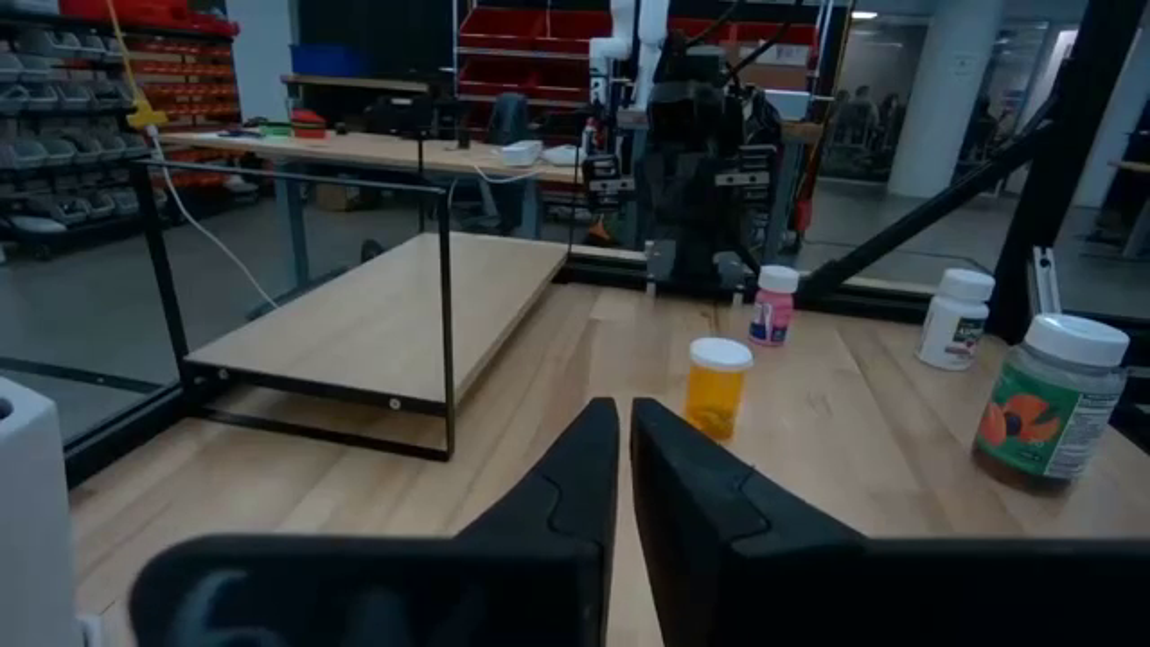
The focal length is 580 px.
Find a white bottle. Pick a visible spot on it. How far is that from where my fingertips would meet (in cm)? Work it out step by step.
Where the fingertips would meet: at (633, 431), depth ≈ 11.0 cm
White bottle: at (956, 317), depth ≈ 56.6 cm
Ahead = object depth − fingertip depth = 56.6 − 11.0 = 45.6 cm
Right of the fingertips ≈ 36.0 cm
Down from the fingertips ≈ -3.1 cm
Distance = √(ahead² + right² + down²) = √(45.6² + 36.0² + (-3.1)²) = 58.2 cm
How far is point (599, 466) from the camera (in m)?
0.077
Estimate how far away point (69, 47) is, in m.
3.225
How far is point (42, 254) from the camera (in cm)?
324.6
